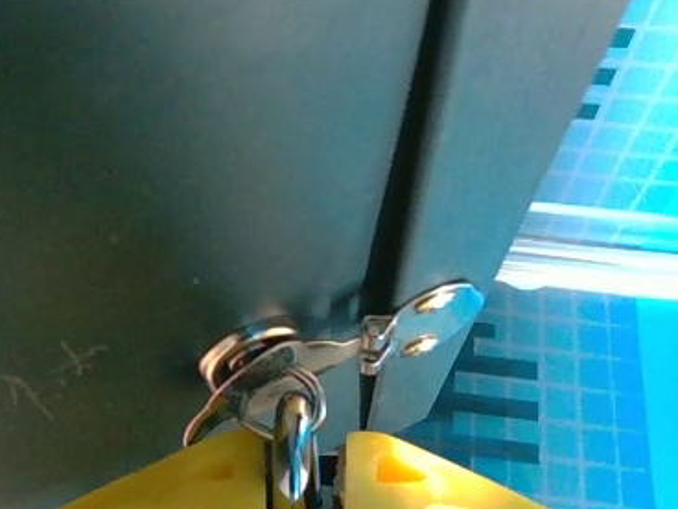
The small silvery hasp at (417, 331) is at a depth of 10.7 cm.
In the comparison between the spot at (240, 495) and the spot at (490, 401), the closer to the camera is the spot at (240, 495).
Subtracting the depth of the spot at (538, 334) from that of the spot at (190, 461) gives -71.3 cm.
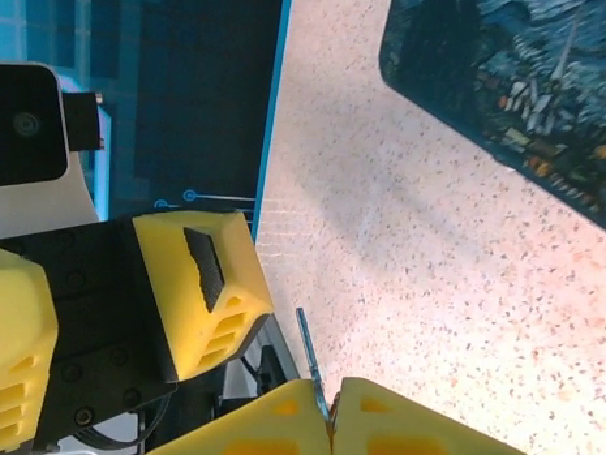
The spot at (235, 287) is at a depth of 13.6 cm.
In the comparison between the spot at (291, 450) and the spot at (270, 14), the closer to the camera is the spot at (291, 450).
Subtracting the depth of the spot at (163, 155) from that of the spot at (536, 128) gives -59.2 cm.
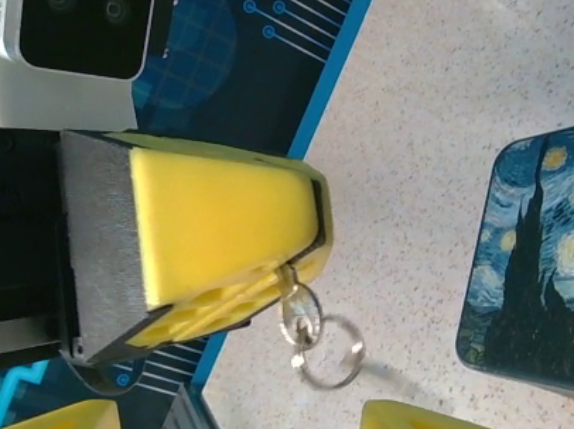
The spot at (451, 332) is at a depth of 41.1 cm.
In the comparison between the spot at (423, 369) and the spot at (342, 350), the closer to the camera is the spot at (423, 369).
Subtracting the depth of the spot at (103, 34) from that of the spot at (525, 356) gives 10.5 cm.
